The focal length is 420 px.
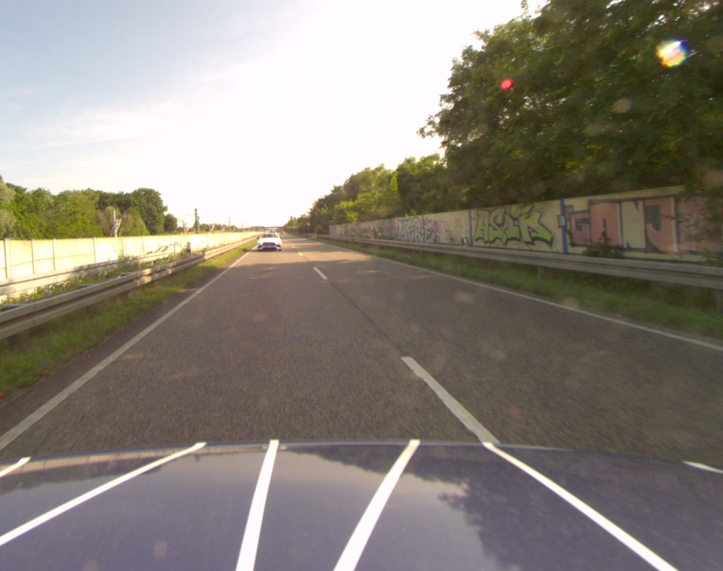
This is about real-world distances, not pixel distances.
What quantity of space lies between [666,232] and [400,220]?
20.7 m

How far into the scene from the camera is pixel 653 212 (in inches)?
425

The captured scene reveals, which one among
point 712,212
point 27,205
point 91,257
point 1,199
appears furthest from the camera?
point 27,205

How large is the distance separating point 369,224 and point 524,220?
2451 cm

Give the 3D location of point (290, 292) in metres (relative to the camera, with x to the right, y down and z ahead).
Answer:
(-2.06, 0.21, 11.47)

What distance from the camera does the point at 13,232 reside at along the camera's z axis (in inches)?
2149

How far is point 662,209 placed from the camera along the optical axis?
10.6 m

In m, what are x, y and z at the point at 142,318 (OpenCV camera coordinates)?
(-4.21, 0.68, 7.41)

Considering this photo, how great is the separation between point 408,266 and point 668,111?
10809 mm

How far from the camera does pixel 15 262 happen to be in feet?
45.4

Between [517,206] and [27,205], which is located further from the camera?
[27,205]

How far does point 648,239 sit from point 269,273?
11154 mm

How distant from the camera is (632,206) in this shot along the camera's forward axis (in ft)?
37.1

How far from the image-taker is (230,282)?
13242 mm

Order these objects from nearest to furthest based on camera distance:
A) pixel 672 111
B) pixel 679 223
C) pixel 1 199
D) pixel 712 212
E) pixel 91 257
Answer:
pixel 672 111
pixel 712 212
pixel 679 223
pixel 91 257
pixel 1 199

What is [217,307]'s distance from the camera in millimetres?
8955

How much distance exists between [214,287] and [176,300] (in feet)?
7.57

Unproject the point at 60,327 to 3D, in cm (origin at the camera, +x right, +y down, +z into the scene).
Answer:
(-415, 62, 512)

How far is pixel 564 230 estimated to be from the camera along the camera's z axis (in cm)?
1370

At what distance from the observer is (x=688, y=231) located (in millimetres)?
9556

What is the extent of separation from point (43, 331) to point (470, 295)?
9104 millimetres

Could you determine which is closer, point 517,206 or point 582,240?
point 582,240

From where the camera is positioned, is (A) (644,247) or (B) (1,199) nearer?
(A) (644,247)
